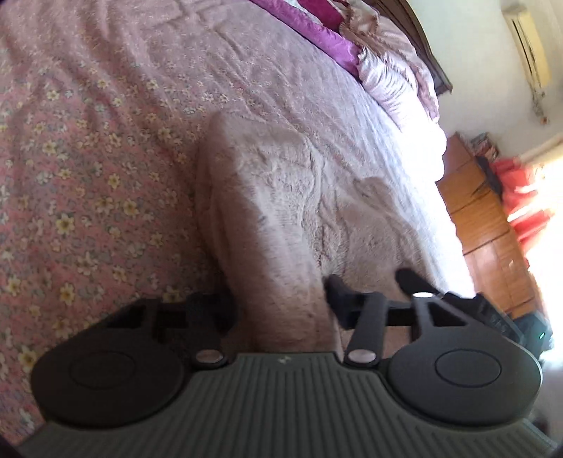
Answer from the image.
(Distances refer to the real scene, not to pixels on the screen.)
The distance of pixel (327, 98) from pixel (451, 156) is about 215.8 cm.
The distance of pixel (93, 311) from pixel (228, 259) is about 7.4 cm.
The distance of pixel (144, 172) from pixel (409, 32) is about 216.0 cm.
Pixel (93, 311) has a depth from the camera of 9.2 cm.
